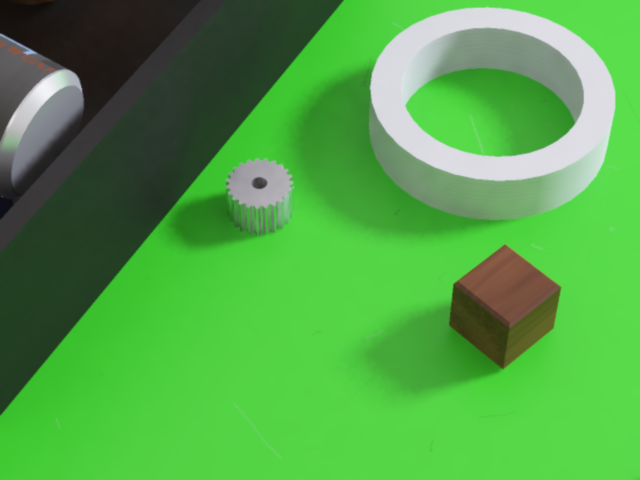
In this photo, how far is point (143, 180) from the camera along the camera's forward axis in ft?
2.046

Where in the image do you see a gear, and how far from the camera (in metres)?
(259, 196), 0.640 metres

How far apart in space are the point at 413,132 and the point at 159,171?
0.104 meters

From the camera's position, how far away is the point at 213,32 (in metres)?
0.628

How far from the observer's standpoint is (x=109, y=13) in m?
0.729

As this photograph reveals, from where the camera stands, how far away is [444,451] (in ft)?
1.912

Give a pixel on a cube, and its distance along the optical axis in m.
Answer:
[504,306], 0.590 m

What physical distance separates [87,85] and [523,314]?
22.8cm

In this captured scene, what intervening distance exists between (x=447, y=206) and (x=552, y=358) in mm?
82

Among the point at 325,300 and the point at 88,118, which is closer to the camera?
the point at 325,300

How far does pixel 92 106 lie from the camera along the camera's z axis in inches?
27.20

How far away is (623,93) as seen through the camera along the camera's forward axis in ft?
2.299

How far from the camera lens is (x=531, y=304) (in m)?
0.590

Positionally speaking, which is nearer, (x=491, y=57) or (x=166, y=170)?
(x=166, y=170)

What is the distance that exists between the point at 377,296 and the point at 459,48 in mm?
133

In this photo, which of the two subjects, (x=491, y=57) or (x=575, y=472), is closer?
(x=575, y=472)

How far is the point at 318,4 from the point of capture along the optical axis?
71.4cm

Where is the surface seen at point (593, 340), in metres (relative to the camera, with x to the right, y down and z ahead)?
(0.105, 0.038, 0.615)

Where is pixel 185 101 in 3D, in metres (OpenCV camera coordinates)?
(-0.053, -0.054, 0.630)
